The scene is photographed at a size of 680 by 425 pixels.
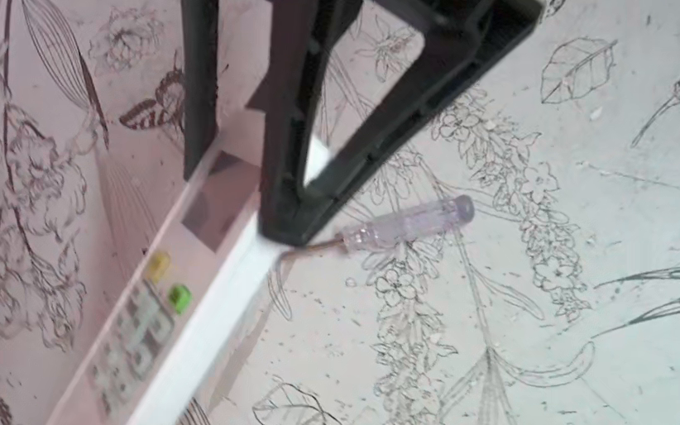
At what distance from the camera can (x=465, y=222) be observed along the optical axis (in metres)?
0.341

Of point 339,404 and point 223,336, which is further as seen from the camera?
point 339,404

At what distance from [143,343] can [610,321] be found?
0.255 m

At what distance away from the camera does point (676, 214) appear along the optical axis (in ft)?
1.084

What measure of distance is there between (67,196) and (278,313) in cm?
18.9

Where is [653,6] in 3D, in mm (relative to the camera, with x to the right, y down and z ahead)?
(173, -105, 374)

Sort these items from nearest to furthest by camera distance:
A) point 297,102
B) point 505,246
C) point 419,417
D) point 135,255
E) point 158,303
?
1. point 297,102
2. point 158,303
3. point 419,417
4. point 505,246
5. point 135,255

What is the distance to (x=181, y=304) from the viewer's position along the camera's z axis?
15.3 centimetres

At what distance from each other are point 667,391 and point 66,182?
399 mm

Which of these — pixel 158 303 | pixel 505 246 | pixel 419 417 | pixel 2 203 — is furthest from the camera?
pixel 2 203

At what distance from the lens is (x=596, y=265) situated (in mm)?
327

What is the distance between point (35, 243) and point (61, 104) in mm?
108

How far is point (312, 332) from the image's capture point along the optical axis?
0.336m

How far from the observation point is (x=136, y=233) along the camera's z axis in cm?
38.0

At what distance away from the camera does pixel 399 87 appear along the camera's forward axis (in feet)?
0.516

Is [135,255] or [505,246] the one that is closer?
[505,246]

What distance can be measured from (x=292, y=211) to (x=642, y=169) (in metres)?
0.259

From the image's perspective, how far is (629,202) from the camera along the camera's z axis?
33.6cm

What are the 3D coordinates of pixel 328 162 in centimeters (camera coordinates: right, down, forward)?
(-0.5, -1.2, 16.3)

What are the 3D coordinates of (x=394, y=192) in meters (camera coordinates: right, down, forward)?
(0.030, -0.010, 0.359)

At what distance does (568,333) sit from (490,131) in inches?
4.71

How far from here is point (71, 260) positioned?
1.251 feet

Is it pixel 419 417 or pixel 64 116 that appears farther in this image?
pixel 64 116
